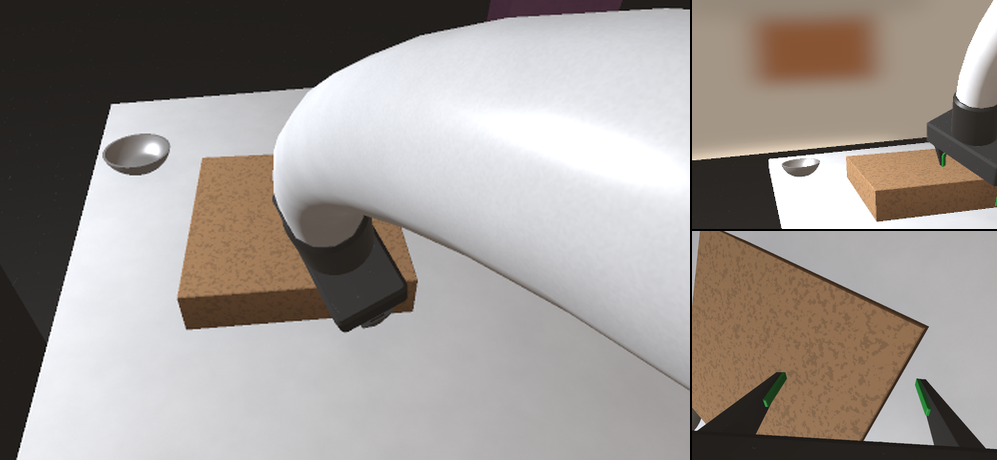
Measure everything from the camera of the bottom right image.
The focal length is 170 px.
Would the point at (x=876, y=256) be farther from the viewpoint than the point at (x=988, y=246)?
yes

Can you tell how far the box @ (x=793, y=336) is from the camera in centimeters? Tell me briefly.
12.8 cm.

Is the point at (x=899, y=257) nearer the camera than the point at (x=730, y=244) is?
yes

What distance is there between the point at (x=899, y=257) and the box @ (x=793, y=336) in centimeters? Answer in a sentence.
That's roughly 9.9 cm.

How far off is the point at (x=765, y=356) from whoever took this picture in centimeters? Tell me briefly.
Looks like 14.6 cm.

How far off is the point at (x=951, y=314) from whoever took this picture in centimeters? Answer in a sentence.
It's about 11.1 cm away.

What distance is the point at (x=992, y=305) from the camera at in centimeters? Tell me briefly.
Roughly 9.9 cm.

